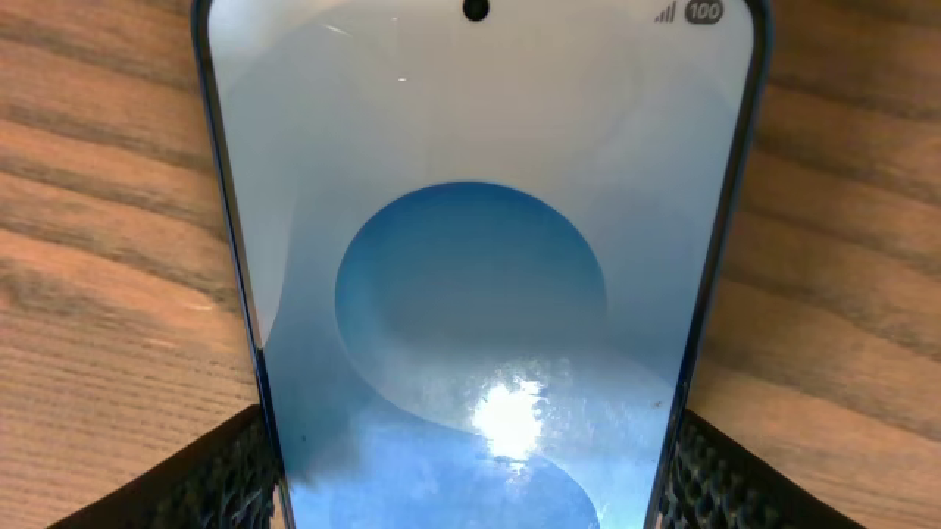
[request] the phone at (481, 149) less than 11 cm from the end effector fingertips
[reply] yes
